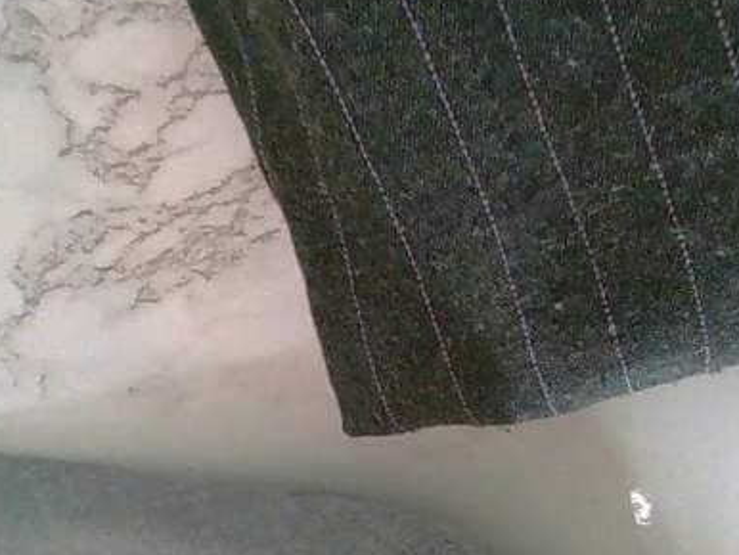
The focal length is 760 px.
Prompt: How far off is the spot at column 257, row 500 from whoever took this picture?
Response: 6.4in

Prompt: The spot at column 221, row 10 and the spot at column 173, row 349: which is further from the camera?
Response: The spot at column 173, row 349

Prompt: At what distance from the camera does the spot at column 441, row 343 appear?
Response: 4.2in

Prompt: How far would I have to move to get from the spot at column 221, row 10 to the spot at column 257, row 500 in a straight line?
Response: 4.0in

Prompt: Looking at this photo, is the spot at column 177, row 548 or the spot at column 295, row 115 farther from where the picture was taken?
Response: The spot at column 177, row 548

